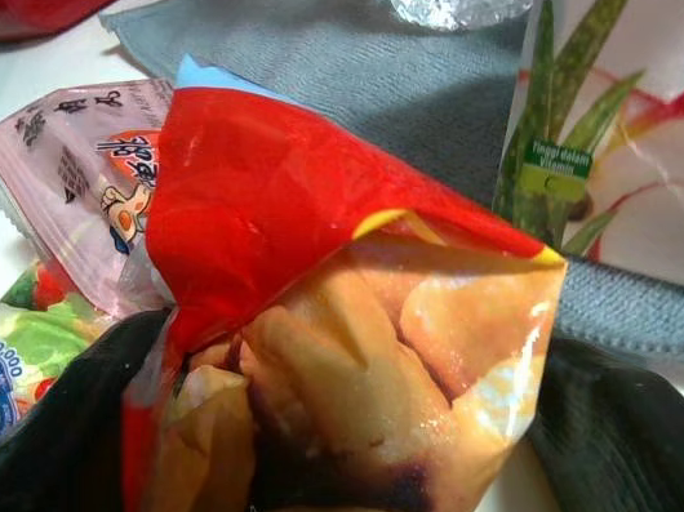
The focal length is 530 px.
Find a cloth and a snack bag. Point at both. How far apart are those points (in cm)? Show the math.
Cloth: pixel (425, 93), depth ~ 16.0 cm
Snack bag: pixel (341, 403), depth ~ 6.1 cm
Offset across the image ~ 8.0 cm
Depth offset = 16.0 - 6.1 = 9.9 cm
Total distance = sqrt(offset across the image**2 + depth offset**2) = sqrt(8.0**2 + 9.9**2) = 12.7 cm
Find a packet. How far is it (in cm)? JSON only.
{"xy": [71, 161], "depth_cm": 12.2}
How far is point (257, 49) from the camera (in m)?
0.202
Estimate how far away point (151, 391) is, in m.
0.068
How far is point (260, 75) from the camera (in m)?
0.192
